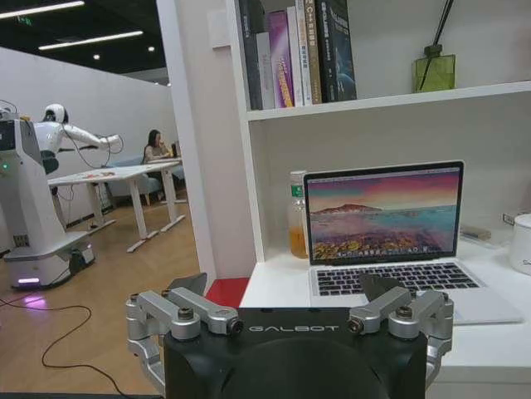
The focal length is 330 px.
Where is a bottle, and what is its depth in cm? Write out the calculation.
Position in the image: (297, 209)
Edges: (296, 171), (298, 257)
Span in the image = √((298 − 296)² + (257 − 171)²) = 86 px
True span ≈ 20.4 cm
Depth = focal length × true span ÷ span in the image = 330 × 20.4 ÷ 86 = 78.3 cm
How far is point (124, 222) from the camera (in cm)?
433.1
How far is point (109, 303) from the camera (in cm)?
223.3
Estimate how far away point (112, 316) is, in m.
2.073
